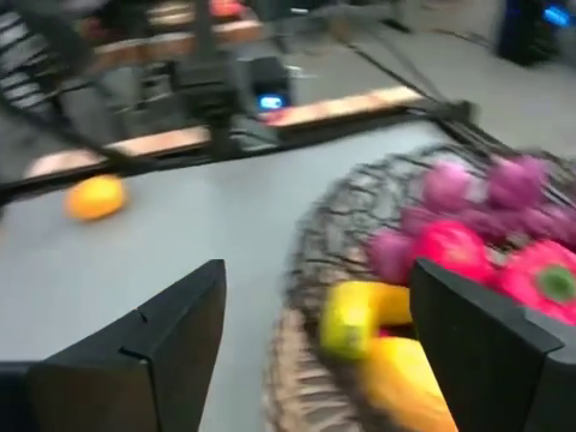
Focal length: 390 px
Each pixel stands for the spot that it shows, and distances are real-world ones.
Point (544, 330) is how far from point (301, 363)? -> roughly 29.7 cm
Point (503, 195) is how far from point (544, 54)? -> roughly 341.7 cm
Point (517, 157) is how far from point (81, 334)? -> roughly 44.4 cm
Which is more close to camera, point (503, 195) or point (81, 334)? -> Point (503, 195), by the look of it.
Give me the range from the camera to point (301, 363). -> Approximately 34.1 cm.
Is point (544, 330) farther from the camera than point (373, 73), or is it the other way around? -> That would be point (373, 73).
Could you figure out which of point (517, 157) and point (544, 54) is farther away? -> That's point (544, 54).
